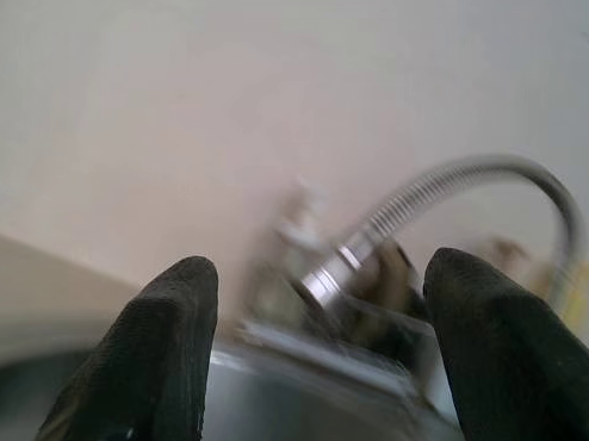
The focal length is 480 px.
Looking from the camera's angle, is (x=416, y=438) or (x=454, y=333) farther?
(x=416, y=438)

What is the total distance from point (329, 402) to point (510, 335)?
41.4 centimetres

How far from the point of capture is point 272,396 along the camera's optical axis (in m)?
0.46

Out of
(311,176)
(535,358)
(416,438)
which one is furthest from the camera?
(311,176)

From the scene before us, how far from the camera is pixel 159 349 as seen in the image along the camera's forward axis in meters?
0.06

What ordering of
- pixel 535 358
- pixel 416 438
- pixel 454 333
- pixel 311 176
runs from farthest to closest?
pixel 311 176
pixel 416 438
pixel 454 333
pixel 535 358

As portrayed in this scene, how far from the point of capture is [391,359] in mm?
488

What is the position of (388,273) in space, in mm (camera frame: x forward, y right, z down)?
(471, 91, 52)

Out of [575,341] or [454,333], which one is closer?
[575,341]

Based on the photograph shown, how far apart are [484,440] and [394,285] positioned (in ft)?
1.33

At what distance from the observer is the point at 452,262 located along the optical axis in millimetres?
99

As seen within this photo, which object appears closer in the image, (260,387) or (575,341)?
(575,341)

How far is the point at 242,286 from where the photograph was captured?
0.52 meters

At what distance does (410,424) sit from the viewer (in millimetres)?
444

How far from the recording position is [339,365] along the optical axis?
48.8 centimetres

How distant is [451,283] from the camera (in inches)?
3.68

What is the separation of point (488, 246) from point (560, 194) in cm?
11.2

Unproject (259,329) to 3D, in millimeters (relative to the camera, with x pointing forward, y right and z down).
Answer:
(499, -37, 114)

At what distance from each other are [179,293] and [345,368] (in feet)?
1.44

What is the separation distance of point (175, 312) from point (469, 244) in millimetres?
503

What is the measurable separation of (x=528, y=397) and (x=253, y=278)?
0.47m

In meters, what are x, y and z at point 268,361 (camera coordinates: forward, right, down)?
(0.480, -0.026, 0.142)

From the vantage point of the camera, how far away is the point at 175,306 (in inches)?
2.87
